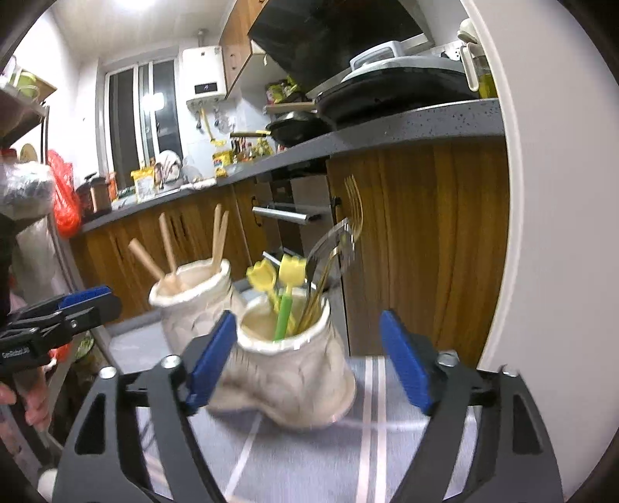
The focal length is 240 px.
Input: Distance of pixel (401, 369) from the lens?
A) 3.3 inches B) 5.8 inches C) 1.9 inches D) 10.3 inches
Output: A) 3.3 inches
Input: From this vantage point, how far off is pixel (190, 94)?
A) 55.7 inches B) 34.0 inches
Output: A) 55.7 inches
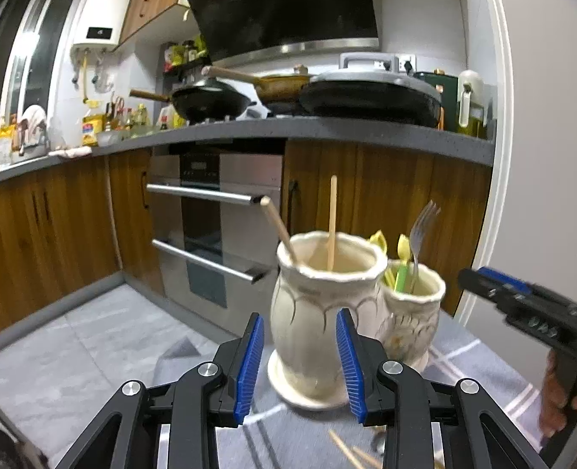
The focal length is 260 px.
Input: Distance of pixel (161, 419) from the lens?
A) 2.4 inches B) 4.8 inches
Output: A) 2.4 inches
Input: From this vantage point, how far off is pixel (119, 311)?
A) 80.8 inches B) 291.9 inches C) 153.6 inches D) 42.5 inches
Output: D) 42.5 inches
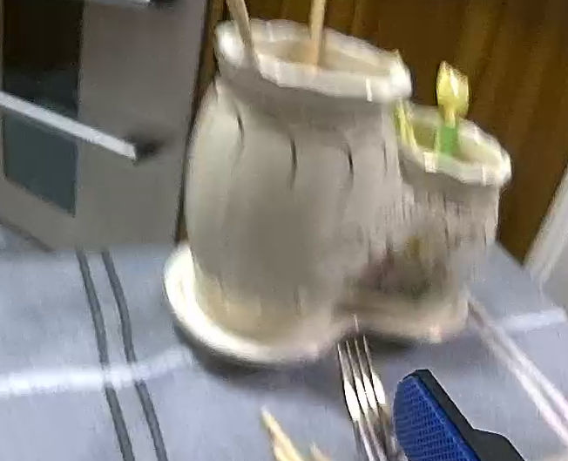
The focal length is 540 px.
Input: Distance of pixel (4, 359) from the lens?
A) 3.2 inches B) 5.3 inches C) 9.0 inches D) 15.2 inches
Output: C) 9.0 inches
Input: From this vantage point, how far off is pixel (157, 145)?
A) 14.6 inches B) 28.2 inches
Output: B) 28.2 inches
